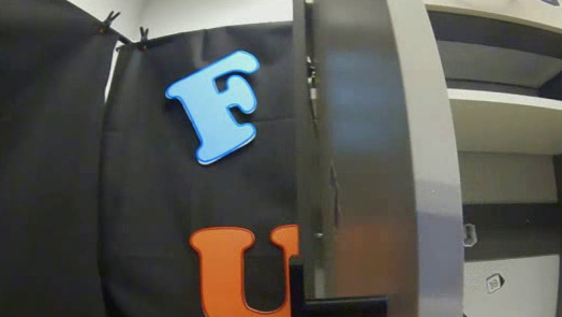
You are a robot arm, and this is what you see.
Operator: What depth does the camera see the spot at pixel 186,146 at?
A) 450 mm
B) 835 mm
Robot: B
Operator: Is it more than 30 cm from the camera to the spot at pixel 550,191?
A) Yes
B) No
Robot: A
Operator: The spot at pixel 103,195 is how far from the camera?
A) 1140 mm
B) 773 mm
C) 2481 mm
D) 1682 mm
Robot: B
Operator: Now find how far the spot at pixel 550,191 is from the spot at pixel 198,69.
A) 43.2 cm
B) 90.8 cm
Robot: B
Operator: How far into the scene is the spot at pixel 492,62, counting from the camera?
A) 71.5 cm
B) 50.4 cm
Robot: B
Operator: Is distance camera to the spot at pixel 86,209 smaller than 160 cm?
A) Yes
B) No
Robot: A
